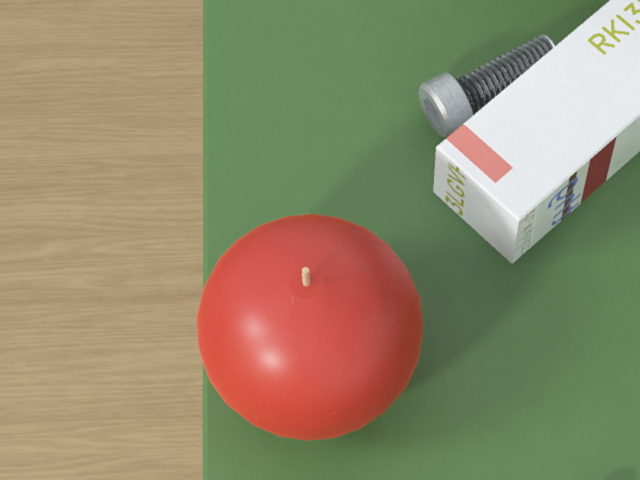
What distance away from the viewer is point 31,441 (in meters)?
1.400

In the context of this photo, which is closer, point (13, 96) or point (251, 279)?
point (251, 279)

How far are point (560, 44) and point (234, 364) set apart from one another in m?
0.189

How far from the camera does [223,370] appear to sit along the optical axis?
25.16 inches

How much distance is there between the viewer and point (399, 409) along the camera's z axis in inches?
27.08

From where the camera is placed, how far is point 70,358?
4.690 ft

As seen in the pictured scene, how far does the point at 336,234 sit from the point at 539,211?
0.091m

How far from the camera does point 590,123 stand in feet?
2.283

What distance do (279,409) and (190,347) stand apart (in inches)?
31.58

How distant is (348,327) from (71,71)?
963mm

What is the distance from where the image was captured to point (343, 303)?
0.627m

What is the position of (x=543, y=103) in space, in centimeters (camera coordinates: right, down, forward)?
(8.6, -5.3, 70.0)

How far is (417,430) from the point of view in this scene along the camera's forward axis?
2.244 feet

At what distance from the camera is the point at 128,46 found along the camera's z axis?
5.104ft

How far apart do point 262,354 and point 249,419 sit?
35 millimetres

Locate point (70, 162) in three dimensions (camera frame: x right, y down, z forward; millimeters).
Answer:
(-207, -64, 1507)

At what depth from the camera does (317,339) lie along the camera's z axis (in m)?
0.623

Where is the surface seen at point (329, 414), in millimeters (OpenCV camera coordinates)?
(3, 61, 635)

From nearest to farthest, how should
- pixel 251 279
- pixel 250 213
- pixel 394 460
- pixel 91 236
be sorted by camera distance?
pixel 251 279, pixel 394 460, pixel 250 213, pixel 91 236

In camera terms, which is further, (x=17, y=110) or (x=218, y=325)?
(x=17, y=110)

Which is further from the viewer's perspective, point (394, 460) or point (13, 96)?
point (13, 96)

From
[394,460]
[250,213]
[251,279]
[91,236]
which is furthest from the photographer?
[91,236]

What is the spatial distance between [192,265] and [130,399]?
0.123 meters
